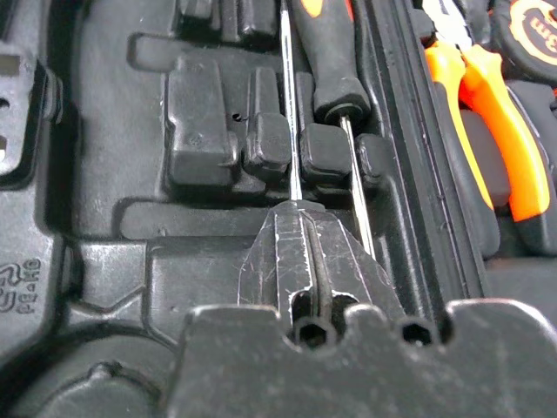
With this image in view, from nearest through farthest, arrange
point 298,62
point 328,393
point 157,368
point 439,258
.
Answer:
point 328,393 → point 157,368 → point 439,258 → point 298,62

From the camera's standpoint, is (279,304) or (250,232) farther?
(250,232)

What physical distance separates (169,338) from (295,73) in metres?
0.109

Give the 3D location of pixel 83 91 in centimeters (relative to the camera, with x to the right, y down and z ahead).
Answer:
(-7.1, -4.3, 12.7)

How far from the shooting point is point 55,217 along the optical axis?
0.099 metres

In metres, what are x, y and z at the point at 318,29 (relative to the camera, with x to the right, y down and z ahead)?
(0.018, -0.075, 0.145)

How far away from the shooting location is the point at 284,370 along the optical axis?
0.155 ft

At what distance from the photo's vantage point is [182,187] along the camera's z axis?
0.374 ft

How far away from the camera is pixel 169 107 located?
11.5cm

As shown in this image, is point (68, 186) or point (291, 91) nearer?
point (68, 186)

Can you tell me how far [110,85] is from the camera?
131 millimetres

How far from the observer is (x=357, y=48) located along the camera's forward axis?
15.1cm

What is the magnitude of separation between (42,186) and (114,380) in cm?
5.7

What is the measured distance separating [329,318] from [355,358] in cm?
1.9

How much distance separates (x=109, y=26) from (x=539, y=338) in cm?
16.7

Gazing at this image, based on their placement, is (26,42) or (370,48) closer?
(26,42)

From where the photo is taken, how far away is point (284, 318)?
0.063 meters

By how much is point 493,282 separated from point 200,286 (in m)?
0.105

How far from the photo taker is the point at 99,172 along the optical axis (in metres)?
0.119

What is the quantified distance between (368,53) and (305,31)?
0.029 meters

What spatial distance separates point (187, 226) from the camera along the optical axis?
11.9 cm

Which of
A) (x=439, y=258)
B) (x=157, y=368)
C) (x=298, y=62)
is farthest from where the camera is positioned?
(x=298, y=62)

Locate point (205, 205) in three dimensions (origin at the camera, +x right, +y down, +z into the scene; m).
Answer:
(-0.024, 0.000, 0.122)
